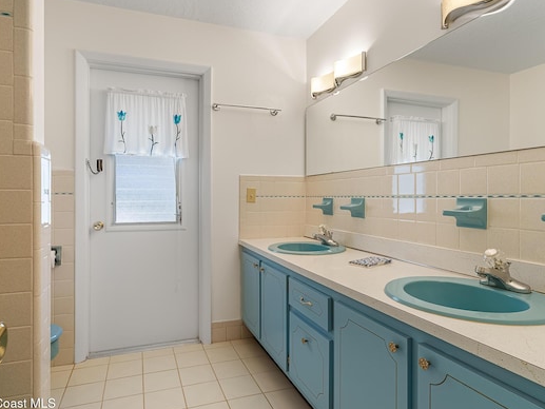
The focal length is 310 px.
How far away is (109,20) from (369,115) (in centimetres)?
192

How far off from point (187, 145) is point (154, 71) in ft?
2.03

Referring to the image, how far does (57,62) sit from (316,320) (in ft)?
7.51

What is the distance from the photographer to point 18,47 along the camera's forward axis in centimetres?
94

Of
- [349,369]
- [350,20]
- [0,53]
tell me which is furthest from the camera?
[350,20]

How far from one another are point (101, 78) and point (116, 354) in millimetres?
2052

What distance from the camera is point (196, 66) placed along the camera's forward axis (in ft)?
7.59

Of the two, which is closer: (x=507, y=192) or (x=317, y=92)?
(x=507, y=192)

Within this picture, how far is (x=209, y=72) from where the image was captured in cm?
236

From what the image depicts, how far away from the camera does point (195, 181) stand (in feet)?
8.18

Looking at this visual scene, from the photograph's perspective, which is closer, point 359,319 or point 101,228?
point 359,319

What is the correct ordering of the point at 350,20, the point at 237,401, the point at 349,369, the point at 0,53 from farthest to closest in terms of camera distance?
the point at 350,20
the point at 237,401
the point at 349,369
the point at 0,53

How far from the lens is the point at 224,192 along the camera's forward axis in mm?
2403

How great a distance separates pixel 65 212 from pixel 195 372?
4.53 feet

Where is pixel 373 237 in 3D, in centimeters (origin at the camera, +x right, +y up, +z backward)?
(61, -20, -193)

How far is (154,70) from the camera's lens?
2279 mm

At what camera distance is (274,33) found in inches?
99.3

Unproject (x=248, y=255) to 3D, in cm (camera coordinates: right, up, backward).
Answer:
(-19, -38, -231)

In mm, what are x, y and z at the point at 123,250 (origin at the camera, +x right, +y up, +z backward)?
(-1142, -350, -2285)

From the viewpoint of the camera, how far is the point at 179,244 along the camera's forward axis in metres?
2.45

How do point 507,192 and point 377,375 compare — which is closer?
point 377,375

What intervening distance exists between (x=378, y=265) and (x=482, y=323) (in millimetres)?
733

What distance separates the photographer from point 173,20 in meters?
2.25
